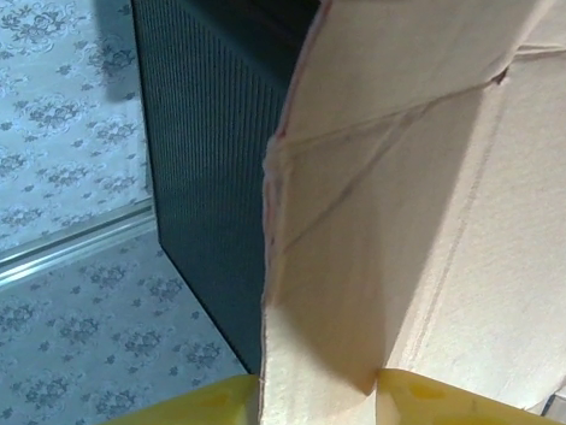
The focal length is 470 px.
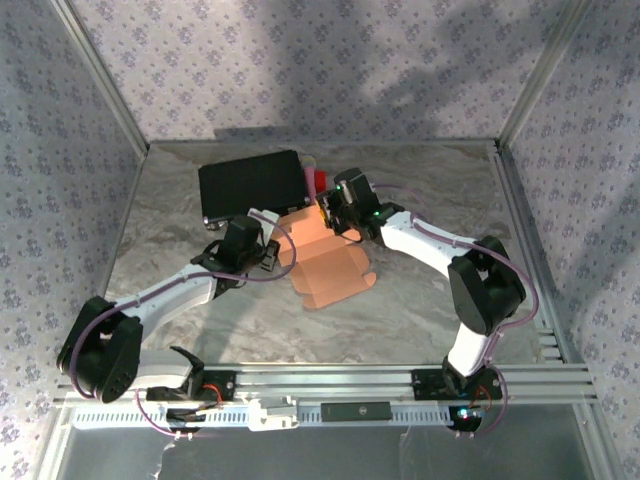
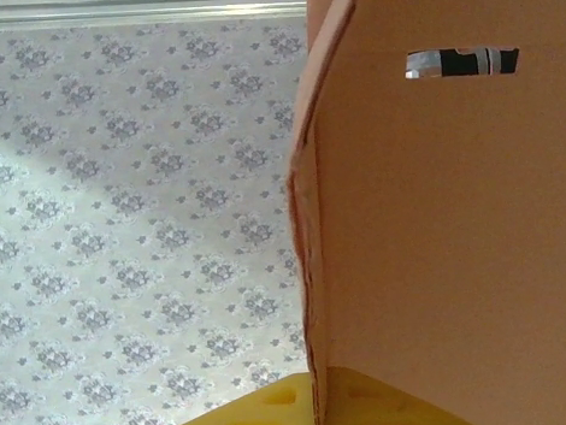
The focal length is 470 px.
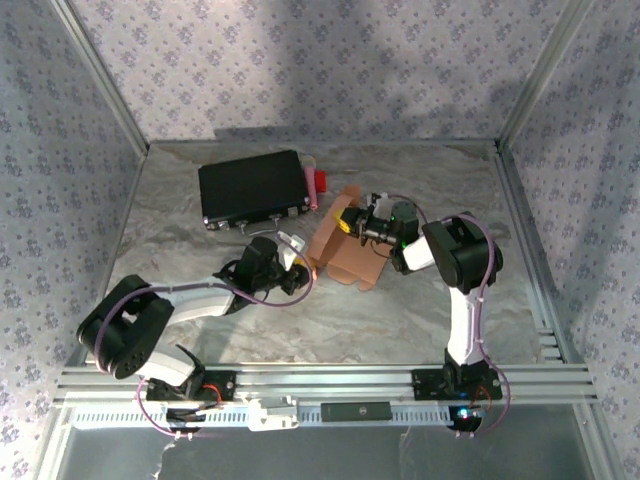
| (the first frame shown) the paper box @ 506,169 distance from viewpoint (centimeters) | 10 |
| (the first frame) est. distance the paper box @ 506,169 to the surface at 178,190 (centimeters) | 30 |
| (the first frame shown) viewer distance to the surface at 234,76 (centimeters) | 23 |
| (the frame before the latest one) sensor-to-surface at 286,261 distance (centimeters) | 74 |
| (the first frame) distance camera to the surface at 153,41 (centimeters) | 30 |
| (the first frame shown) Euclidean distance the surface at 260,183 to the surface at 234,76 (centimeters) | 6 |
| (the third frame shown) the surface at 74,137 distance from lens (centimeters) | 75 |
